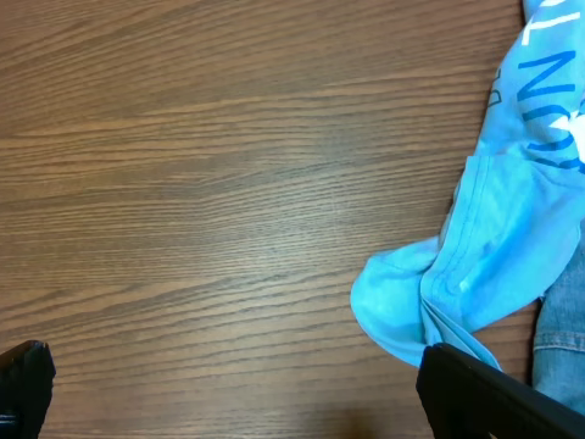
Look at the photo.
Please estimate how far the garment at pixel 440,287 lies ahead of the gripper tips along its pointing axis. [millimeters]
about 168mm
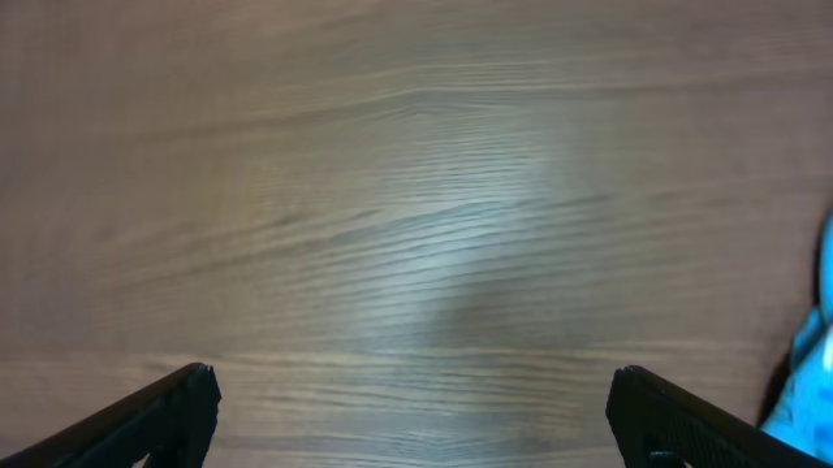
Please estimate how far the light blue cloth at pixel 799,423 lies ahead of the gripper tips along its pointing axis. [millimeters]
about 135mm
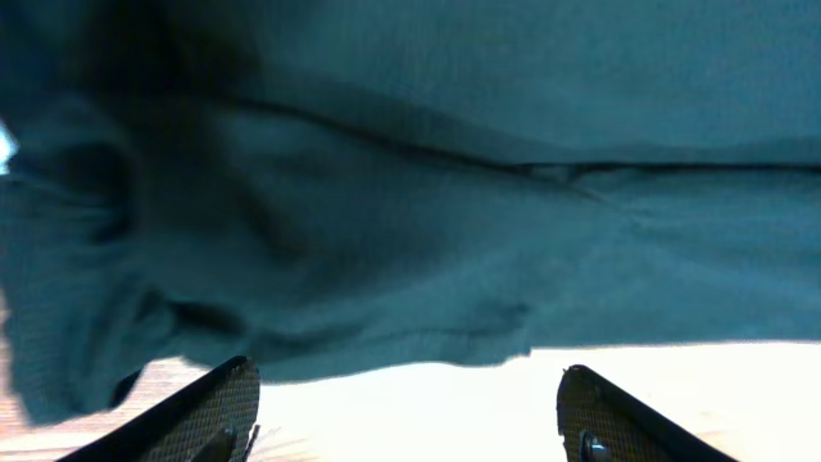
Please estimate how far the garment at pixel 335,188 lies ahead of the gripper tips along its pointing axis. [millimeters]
about 75mm
